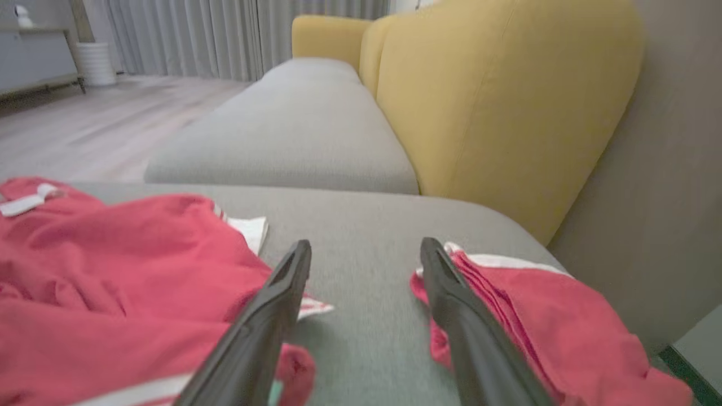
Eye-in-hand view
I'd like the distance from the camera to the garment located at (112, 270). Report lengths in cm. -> About 21.2 centimeters
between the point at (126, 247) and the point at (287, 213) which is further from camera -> The point at (287, 213)
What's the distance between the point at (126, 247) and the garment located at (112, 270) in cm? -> About 2.4 centimeters
